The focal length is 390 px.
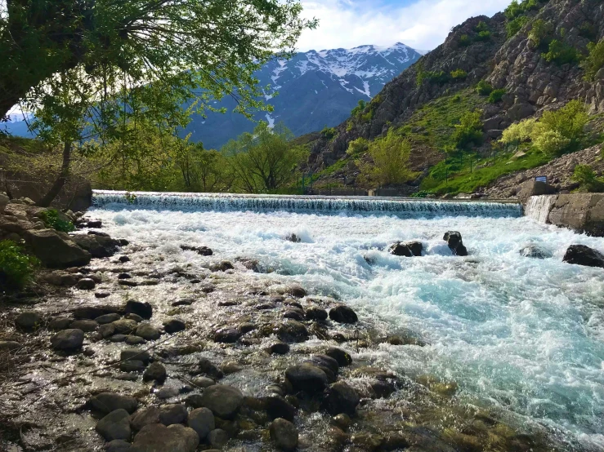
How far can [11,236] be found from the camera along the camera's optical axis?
11.3 m

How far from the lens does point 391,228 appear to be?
22.9 meters

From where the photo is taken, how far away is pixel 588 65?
2699 inches

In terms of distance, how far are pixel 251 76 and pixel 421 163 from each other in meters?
70.1

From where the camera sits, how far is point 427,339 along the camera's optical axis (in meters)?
7.86

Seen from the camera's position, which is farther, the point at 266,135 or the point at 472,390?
the point at 266,135

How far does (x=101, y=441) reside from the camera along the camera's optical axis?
412 cm

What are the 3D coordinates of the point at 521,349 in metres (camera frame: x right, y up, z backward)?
(4.27, -2.41, -7.56)

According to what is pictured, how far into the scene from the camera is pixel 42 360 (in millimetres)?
5773

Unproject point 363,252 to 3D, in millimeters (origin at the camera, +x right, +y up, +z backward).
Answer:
(2527, -1095, -16000)

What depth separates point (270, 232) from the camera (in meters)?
19.1

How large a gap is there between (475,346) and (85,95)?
27.0 ft

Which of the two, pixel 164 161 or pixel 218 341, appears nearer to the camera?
pixel 218 341

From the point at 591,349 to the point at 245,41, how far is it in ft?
29.3

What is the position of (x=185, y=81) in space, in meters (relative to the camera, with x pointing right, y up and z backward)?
(-2.17, 2.69, -7.25)

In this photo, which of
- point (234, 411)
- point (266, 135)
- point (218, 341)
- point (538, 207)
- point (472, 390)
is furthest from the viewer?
point (266, 135)

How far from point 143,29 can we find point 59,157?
512 inches

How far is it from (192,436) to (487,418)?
3.82m

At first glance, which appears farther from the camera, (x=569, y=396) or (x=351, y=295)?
(x=351, y=295)

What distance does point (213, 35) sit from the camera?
666 cm

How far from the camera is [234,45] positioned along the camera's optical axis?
22.4 ft

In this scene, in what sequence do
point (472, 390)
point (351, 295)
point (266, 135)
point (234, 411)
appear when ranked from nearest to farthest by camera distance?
point (234, 411) → point (472, 390) → point (351, 295) → point (266, 135)

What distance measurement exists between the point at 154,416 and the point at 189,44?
5.70 meters
